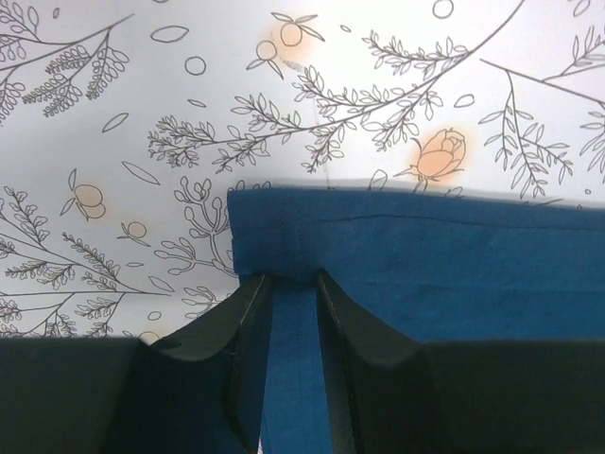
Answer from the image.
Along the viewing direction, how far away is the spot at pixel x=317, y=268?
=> 15.0 centimetres.
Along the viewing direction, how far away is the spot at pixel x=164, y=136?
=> 12.5 centimetres.
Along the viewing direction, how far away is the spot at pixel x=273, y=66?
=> 11.8 centimetres.
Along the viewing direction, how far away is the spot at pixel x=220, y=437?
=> 6.3 centimetres.
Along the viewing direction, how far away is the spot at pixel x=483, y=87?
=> 12.5 centimetres.
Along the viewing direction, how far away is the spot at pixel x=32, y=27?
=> 10.8 centimetres.
